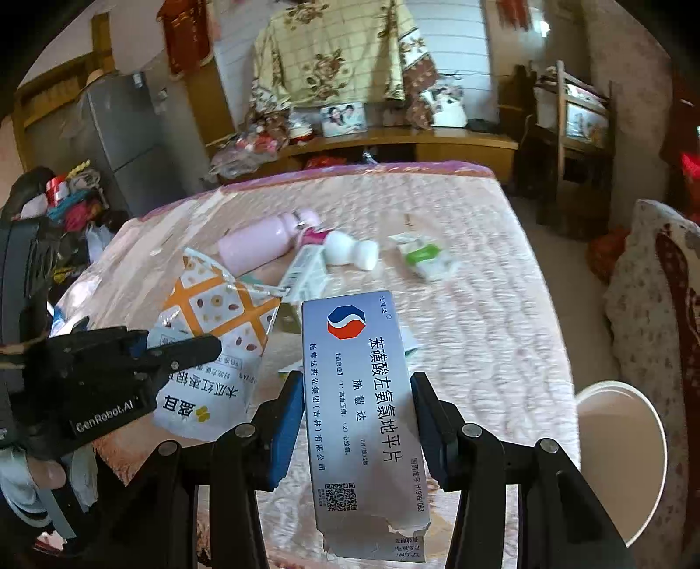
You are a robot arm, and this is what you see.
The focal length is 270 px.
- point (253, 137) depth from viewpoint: 128 cm
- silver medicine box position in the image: (363, 394)
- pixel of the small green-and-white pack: (422, 256)
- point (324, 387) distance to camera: 10 cm
